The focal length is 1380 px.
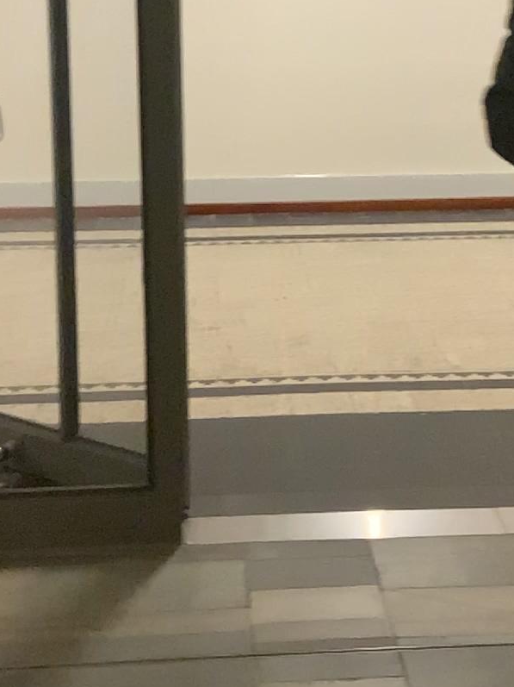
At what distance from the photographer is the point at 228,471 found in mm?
3959

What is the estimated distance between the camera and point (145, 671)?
294 centimetres

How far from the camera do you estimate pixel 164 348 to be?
135 inches

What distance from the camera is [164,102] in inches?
129

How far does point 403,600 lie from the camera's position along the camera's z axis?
3.21 meters

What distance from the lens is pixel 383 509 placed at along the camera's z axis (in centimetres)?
369
